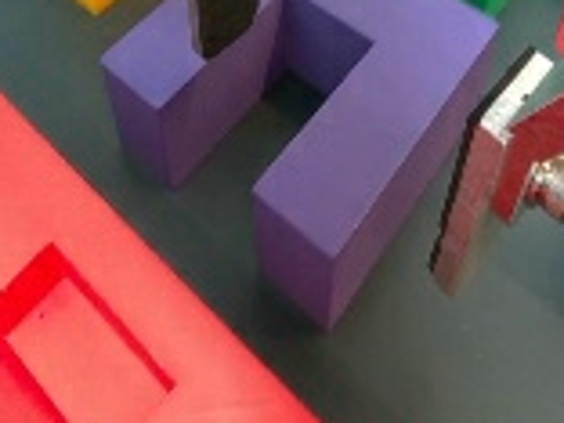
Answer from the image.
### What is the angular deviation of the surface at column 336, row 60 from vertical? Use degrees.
1

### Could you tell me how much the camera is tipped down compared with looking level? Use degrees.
50

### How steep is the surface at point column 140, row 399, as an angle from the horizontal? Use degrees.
2

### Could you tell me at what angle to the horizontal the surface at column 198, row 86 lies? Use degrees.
88

